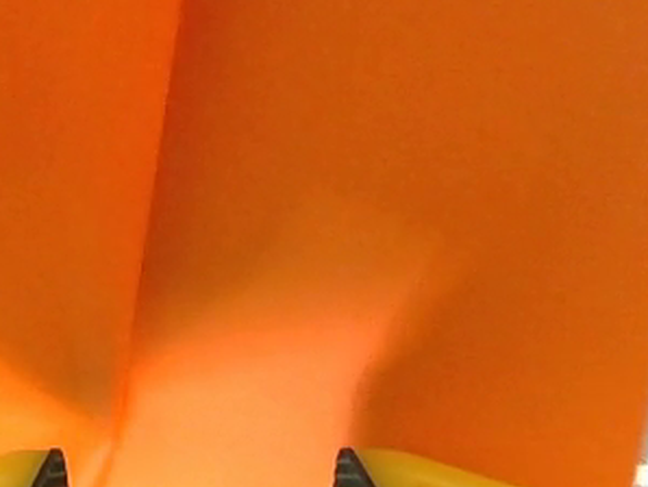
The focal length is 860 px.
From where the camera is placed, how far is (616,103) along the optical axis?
0.245ft

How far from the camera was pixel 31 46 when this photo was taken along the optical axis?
0.08 metres

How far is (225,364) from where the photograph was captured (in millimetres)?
95

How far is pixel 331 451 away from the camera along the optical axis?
0.10 m

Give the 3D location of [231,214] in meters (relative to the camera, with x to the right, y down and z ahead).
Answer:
(-0.009, -0.003, 0.085)

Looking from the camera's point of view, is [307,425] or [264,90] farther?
[307,425]

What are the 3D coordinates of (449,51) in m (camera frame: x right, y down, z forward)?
(0.010, -0.016, 0.074)

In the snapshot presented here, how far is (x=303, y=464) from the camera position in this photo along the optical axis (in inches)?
4.01

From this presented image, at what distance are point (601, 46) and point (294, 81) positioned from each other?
25 millimetres

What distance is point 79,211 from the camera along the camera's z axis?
0.286 feet

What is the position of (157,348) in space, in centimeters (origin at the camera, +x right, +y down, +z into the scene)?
(-1.9, 1.2, 9.5)

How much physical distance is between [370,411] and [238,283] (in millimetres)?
21

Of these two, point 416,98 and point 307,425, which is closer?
point 416,98

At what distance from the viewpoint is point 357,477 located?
8.6cm

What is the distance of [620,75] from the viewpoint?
0.240 feet

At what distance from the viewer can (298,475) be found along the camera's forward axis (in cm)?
10.3

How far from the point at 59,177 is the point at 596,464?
0.207 ft

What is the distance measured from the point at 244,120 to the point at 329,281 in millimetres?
19

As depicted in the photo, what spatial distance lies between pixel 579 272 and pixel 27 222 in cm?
5.6
